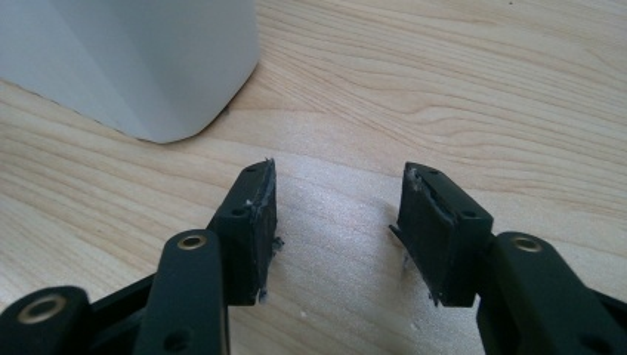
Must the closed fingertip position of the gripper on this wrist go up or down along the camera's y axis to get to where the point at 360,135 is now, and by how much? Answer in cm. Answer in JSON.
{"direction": "up", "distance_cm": 2.3}

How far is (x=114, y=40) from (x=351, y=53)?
101 mm

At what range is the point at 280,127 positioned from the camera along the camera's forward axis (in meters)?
0.130

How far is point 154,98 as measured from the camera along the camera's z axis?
0.102 metres

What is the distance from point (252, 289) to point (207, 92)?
0.075 metres

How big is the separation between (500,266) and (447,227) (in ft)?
0.041

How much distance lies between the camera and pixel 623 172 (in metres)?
0.121

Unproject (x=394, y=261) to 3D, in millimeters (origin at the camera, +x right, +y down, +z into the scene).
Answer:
(26, 27, 104)

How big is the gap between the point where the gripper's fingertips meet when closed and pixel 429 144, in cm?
4.5

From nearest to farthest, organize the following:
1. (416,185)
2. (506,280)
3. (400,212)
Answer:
(506,280) → (416,185) → (400,212)

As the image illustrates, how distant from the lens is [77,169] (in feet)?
0.395

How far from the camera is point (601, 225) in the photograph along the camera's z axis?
111mm

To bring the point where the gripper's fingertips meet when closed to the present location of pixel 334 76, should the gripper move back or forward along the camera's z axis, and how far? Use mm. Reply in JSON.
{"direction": "forward", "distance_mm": 33}

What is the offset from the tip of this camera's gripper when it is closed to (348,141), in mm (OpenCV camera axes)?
(5, -21, 15)

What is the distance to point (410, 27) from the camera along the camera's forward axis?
163 mm

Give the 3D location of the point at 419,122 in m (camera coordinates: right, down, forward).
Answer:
(0.044, -0.023, 0.132)

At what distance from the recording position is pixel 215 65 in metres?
0.113

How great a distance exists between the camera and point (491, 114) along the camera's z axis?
0.442 feet

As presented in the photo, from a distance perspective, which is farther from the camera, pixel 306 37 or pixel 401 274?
pixel 306 37

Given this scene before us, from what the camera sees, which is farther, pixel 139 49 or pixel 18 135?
pixel 18 135

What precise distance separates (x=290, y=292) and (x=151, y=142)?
0.080m

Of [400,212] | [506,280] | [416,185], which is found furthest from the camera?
[400,212]

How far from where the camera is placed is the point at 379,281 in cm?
10.1

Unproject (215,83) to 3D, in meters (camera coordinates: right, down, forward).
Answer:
(-0.036, -0.034, 0.118)

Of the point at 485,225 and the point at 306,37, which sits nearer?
the point at 485,225

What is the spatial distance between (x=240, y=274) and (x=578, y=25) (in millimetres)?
206

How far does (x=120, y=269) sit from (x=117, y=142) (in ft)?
0.171
